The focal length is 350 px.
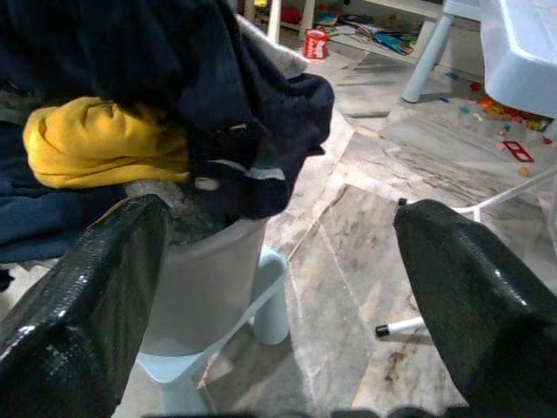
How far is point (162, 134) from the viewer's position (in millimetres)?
259

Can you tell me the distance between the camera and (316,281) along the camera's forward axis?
37.76 inches

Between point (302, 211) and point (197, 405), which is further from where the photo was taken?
point (302, 211)

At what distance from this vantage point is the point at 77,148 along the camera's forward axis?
24.6 cm

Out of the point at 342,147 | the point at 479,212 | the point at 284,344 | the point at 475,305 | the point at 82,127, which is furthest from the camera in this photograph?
the point at 342,147

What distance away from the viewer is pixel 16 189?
0.272 meters

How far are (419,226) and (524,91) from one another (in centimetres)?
27.5

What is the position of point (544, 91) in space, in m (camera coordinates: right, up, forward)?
(0.212, 0.093, 0.281)

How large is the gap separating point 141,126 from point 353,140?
1270 millimetres

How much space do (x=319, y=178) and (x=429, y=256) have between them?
1177mm

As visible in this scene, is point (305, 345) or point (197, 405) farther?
point (305, 345)

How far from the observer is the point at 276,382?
778 mm

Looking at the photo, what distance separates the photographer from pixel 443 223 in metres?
0.080

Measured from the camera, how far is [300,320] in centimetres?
88.0

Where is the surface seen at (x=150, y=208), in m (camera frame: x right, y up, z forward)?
(-0.032, 0.000, 0.089)

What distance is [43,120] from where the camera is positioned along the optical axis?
0.251 m

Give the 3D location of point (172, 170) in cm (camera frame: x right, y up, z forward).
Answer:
(-8.2, 2.9, 27.6)

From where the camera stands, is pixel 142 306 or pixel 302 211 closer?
pixel 142 306

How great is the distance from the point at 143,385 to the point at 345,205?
761 millimetres

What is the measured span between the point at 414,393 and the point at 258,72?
0.801 metres

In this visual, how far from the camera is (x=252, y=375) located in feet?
2.571

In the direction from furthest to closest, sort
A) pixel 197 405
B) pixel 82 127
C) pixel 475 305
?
1. pixel 197 405
2. pixel 82 127
3. pixel 475 305
